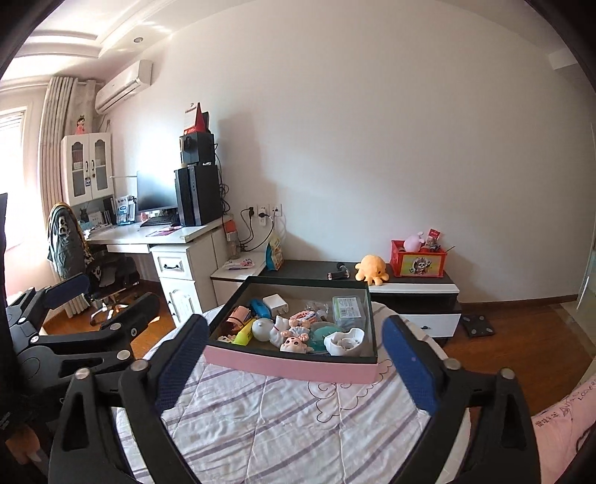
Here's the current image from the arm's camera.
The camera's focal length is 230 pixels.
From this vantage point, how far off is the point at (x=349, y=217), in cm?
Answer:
142.9 cm.
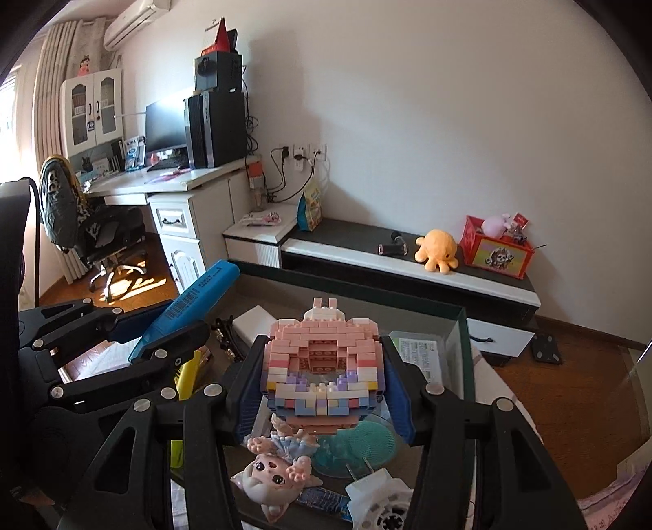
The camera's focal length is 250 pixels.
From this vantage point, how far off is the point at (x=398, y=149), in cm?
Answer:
100.6 cm.
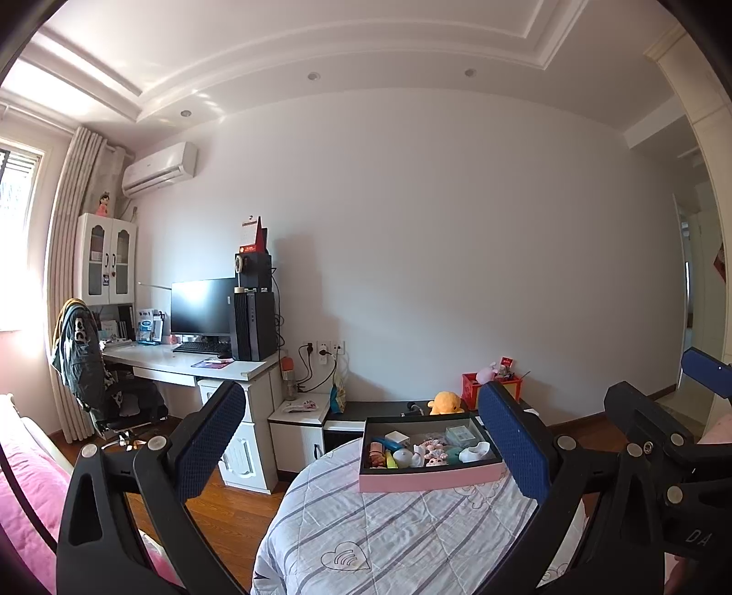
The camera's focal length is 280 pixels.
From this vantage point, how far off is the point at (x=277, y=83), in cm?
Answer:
149.6 cm.
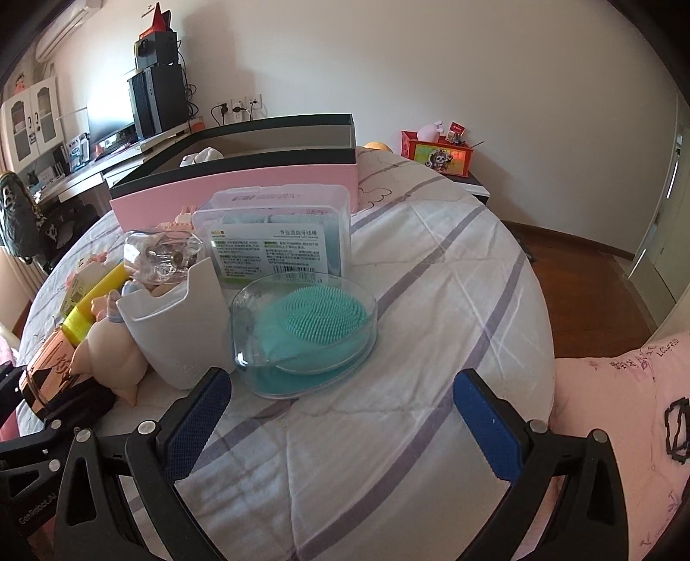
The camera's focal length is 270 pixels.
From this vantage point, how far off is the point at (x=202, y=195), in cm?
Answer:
21.4 cm.
